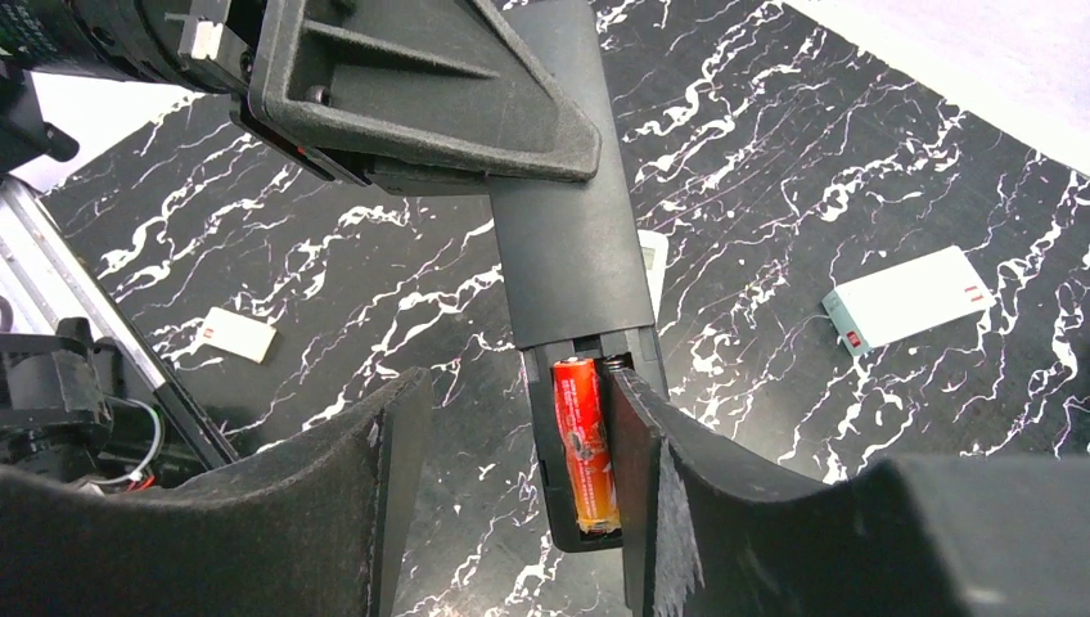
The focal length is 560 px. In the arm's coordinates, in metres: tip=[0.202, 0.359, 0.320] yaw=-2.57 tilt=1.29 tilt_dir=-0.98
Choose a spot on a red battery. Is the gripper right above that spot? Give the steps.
Red battery: at (580, 418)
Spot straight below the gripper: (516, 380)
Error right in the picture ≈ 0.016 m
Error up in the picture ≈ -0.013 m
Picture right, in the arm's axes = (cos(yaw), sin(yaw)) = (cos(-2.57), sin(-2.57)) = (-0.841, -0.541)
Picture up, in the arm's axes = (-sin(yaw), cos(yaw)) = (0.541, -0.841)
Move = error right × picture right + error up × picture up = 0.016 × (-0.841, -0.541) + (-0.013) × (0.541, -0.841) = (-0.020, 0.002) m
New position = tip + move = (0.202, 0.359) + (-0.020, 0.002) = (0.182, 0.361) m
Distance to move = √((-0.020)² + 0.002²) = 0.02010 m
Lined up (within 0.02 m)? 0.02010 ≥ 0.02, so no
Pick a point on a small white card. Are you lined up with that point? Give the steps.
Small white card: at (233, 333)
Spot straight below the gripper: (516, 380)
Error right in the picture ≈ -0.268 m
Error up in the picture ≈ 0.132 m
Picture right, in the arm's axes = (cos(yaw), sin(yaw)) = (cos(-2.57), sin(-2.57)) = (-0.841, -0.541)
Picture up, in the arm's axes = (-sin(yaw), cos(yaw)) = (0.541, -0.841)
Move = error right × picture right + error up × picture up = -0.268 × (-0.841, -0.541) + 0.132 × (0.541, -0.841) = (0.297, 0.034) m
New position = tip + move = (0.202, 0.359) + (0.297, 0.034) = (0.499, 0.393) m
Distance to move = √(0.297² + 0.034²) = 0.299 m
Lined up (within 0.02 m)? 0.299 ≥ 0.02, so no
